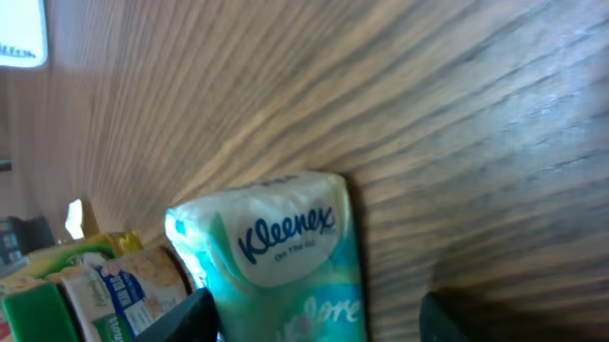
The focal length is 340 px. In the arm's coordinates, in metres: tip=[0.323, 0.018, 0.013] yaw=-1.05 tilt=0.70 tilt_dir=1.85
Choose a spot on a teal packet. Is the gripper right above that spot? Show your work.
Teal packet: at (263, 236)
Going straight down, the gripper lands at: (357, 285)
Offset right in the picture ~ -0.014 m
Offset up in the picture ~ 0.022 m
Picture right, in the arm's axes = (cos(yaw), sin(yaw)) = (cos(-1.05), sin(-1.05)) = (0.498, -0.867)
Picture up, in the arm's axes = (-sin(yaw), cos(yaw)) = (0.867, 0.498)
Move = offset right * picture right + offset up * picture up = -0.014 * (0.498, -0.867) + 0.022 * (0.867, 0.498) = (0.012, 0.023) m
Goal = tip + move = (0.323, 0.018) + (0.012, 0.023) = (0.335, 0.041) m
Length of the move = sqrt(0.012**2 + 0.023**2) = 0.026 m
Lined up (within 0.02 m)? 0.026 >= 0.02, so no
